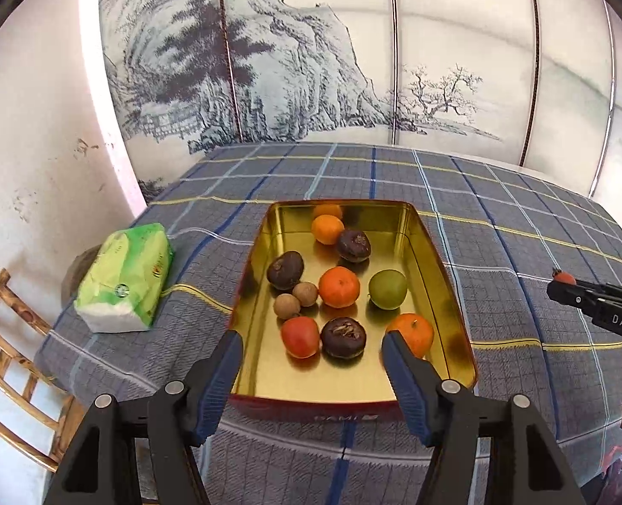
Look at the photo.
### which one closer to camera, the green fruit @ <388, 289> or the spot at pixel <246, 239>?
(A) the spot at pixel <246, 239> (B) the green fruit @ <388, 289>
(B)

### Identify the one closer to the camera: the spot at pixel <293, 242> or the spot at pixel <434, 205>.
(A) the spot at pixel <293, 242> (B) the spot at pixel <434, 205>
(A)

### camera to the spot at pixel <273, 253> distance pls
(A) 2.31 m (B) 0.60 m (C) 0.31 m (D) 1.18 m
(C)

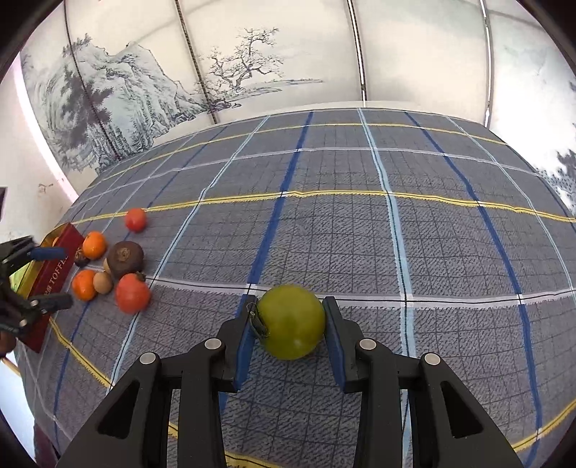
### which one closer to camera, the pale painted screen @ <288, 54> or the spot at pixel <288, 91>?
(A) the pale painted screen @ <288, 54> (B) the spot at pixel <288, 91>
(A)

### Identify the one closer to the camera: the spot at pixel <135, 280> or the spot at pixel <259, 412>.
(A) the spot at pixel <259, 412> (B) the spot at pixel <135, 280>
(A)

### camera to the desk @ <360, 234> distance pls
(A) 0.17 m (B) 0.24 m
(A)

